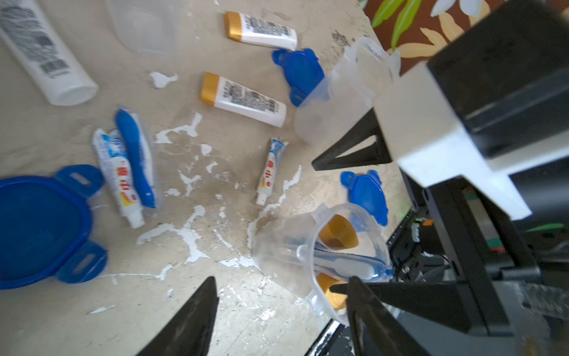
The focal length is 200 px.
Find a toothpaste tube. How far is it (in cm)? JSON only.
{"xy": [107, 144], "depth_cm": 20.1}
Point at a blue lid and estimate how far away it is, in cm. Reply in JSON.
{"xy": [299, 62], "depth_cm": 36.1}
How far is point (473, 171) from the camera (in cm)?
6.7
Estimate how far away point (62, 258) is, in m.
0.174
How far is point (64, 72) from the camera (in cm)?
18.6
